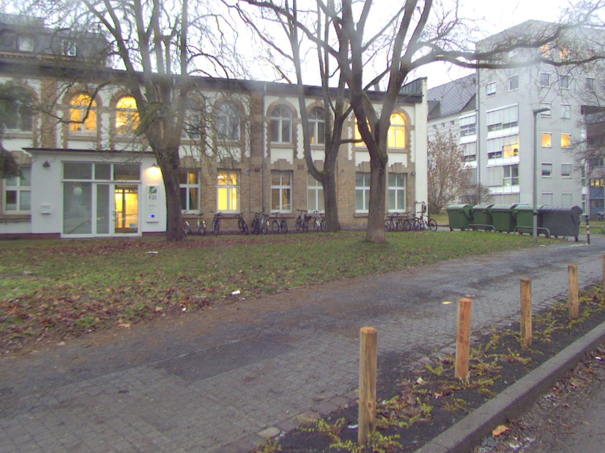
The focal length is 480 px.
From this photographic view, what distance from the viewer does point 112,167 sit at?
69.3ft

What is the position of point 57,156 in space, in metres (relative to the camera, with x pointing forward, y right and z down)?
(20.30, -10.61, -2.91)

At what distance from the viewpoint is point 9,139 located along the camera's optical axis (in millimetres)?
21444

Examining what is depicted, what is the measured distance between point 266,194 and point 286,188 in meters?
1.31

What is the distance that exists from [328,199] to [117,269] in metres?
12.0

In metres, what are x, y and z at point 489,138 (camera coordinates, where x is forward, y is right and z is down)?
(54.71, 21.40, -9.73)

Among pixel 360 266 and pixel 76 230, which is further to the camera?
pixel 76 230

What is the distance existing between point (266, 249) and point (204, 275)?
4350 millimetres

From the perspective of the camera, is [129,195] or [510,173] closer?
[129,195]

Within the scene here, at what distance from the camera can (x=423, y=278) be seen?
8463 millimetres

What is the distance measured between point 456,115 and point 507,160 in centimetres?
983

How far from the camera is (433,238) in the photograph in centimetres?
1754

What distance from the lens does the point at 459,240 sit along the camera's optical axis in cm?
1663

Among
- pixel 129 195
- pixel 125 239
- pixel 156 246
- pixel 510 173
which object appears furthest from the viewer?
pixel 510 173

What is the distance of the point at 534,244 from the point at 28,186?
70.1 ft

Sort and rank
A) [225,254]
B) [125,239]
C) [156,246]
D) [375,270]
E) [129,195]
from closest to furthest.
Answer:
[375,270]
[225,254]
[156,246]
[125,239]
[129,195]

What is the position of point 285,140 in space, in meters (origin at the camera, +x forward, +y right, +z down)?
(30.13, -1.09, -5.31)

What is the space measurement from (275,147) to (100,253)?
14.0 meters

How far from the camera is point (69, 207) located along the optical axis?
22365 millimetres

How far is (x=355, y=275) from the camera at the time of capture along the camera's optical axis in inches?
350

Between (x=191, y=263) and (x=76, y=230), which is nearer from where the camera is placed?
(x=191, y=263)

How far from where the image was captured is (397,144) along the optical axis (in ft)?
92.2

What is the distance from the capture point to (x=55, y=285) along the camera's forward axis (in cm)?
781
